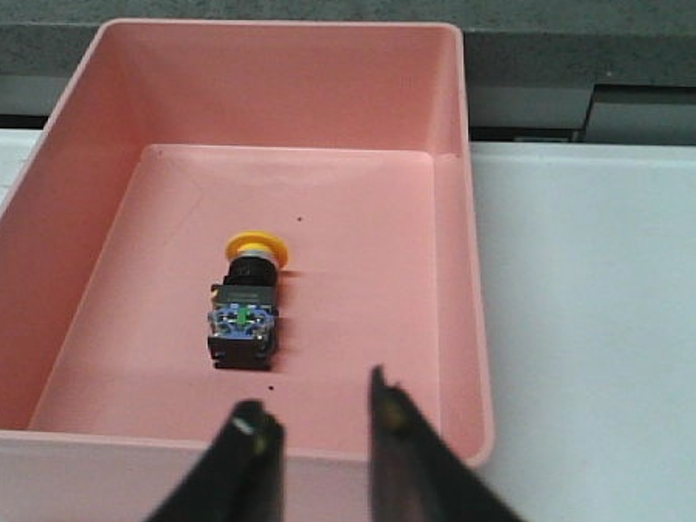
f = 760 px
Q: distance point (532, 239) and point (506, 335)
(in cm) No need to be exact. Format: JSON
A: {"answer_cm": 8}
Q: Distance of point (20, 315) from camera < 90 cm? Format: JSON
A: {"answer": true}
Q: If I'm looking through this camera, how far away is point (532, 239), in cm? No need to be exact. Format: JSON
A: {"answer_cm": 51}
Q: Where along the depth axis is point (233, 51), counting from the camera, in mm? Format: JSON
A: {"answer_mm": 519}
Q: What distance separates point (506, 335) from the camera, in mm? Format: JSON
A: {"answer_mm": 461}
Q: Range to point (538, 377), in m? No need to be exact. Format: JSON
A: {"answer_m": 0.44}
